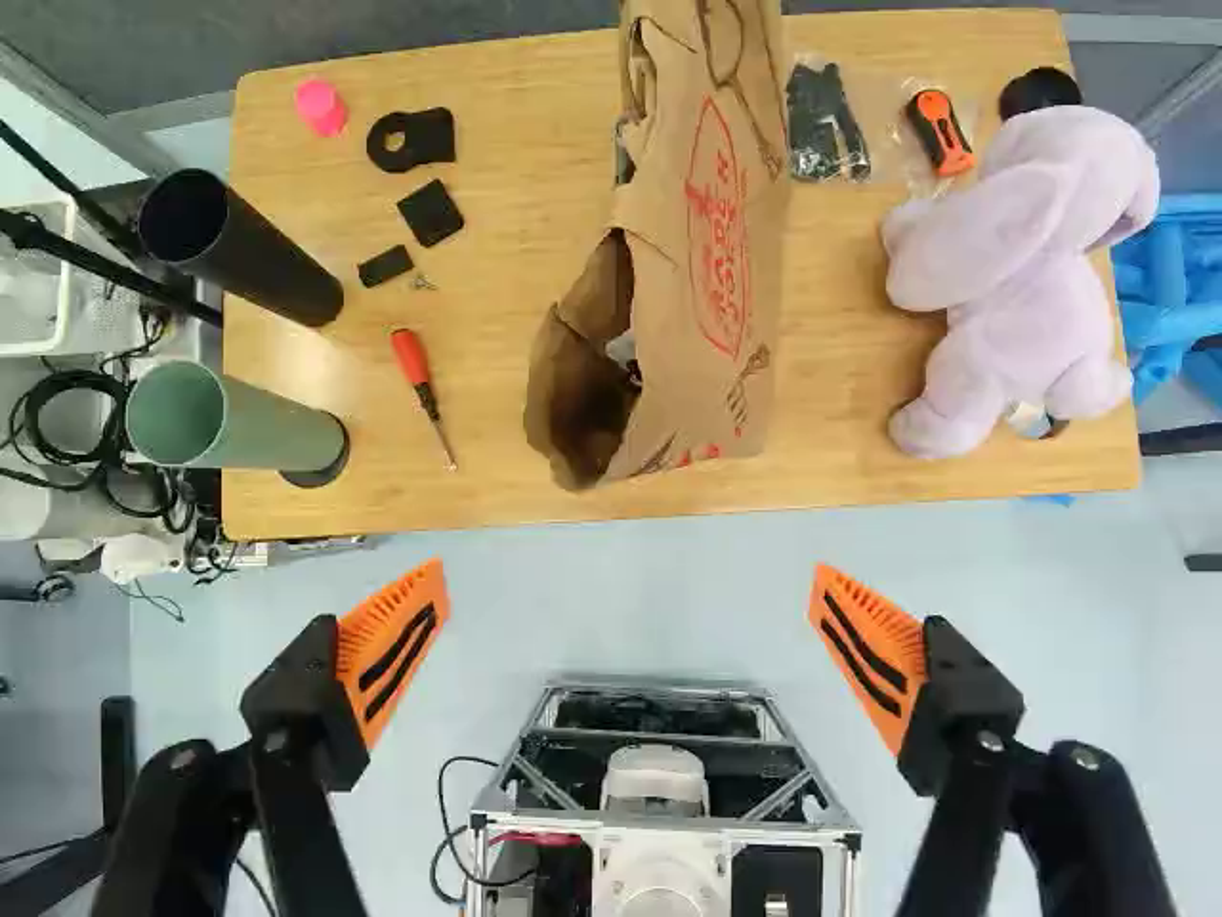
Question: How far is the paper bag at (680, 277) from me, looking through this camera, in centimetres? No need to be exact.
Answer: 26 cm.

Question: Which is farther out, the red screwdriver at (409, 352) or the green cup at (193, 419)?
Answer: The red screwdriver sits farther back.

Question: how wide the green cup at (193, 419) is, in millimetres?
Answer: Around 75 mm across.

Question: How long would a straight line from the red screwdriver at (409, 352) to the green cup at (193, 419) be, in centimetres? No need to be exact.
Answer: 20 cm or so.

